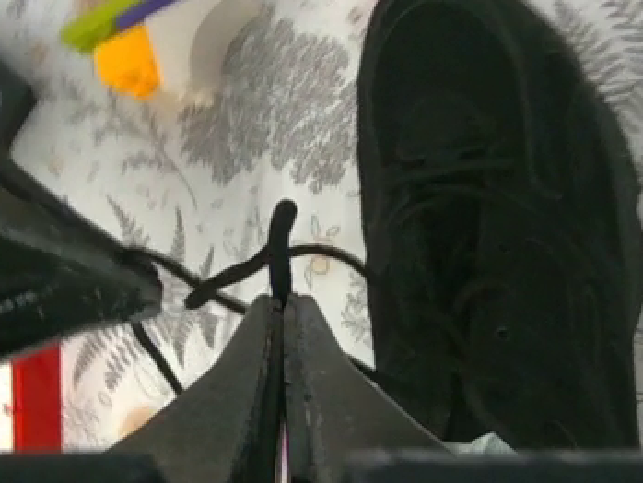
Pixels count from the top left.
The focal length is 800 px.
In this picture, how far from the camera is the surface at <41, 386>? Along the camera's viewing axis, the surface at <41, 386> is 40.5 centimetres out.
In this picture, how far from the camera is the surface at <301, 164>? Along the camera's viewing axis, the surface at <301, 164> is 37.5 centimetres out.
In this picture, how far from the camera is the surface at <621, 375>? Along the camera's viewing axis, the surface at <621, 375> is 27.3 centimetres out.
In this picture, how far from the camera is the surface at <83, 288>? Along the camera's viewing axis, the surface at <83, 288> is 25.4 centimetres out.
